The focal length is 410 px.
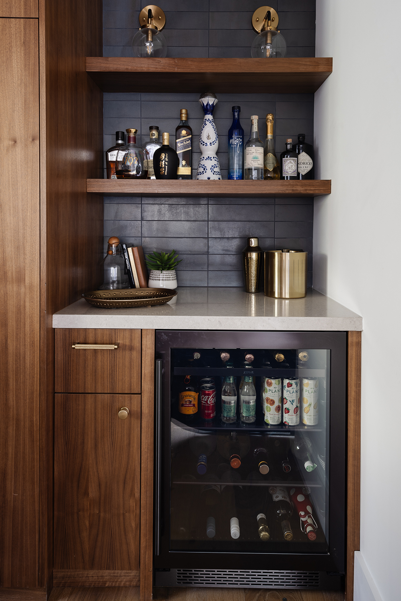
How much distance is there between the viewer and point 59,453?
1.37m

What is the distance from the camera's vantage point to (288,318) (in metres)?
1.31

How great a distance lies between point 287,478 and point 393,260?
2.74 feet

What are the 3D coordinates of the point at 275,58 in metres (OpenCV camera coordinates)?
(0.32, -1.02, 1.74)

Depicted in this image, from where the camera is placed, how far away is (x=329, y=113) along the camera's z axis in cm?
170

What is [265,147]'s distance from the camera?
6.23ft

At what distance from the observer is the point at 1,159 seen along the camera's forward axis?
125cm

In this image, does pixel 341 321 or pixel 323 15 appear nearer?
pixel 341 321

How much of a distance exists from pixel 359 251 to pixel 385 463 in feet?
2.12

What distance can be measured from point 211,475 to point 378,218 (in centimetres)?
101

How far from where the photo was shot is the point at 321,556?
1374mm

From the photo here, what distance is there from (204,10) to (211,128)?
1.96ft

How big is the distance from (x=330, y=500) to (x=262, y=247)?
1.15 m

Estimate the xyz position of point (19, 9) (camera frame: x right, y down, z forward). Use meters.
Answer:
(-0.54, -0.86, 1.22)

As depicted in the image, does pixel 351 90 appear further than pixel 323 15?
No

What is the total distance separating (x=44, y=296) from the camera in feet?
4.22

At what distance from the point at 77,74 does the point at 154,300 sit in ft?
2.99

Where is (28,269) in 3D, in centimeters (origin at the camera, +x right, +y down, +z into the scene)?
(-54, -10, 128)

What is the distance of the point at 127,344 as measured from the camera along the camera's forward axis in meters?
1.35

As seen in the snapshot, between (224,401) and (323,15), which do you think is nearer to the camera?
(224,401)

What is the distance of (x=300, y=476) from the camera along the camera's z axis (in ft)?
4.77
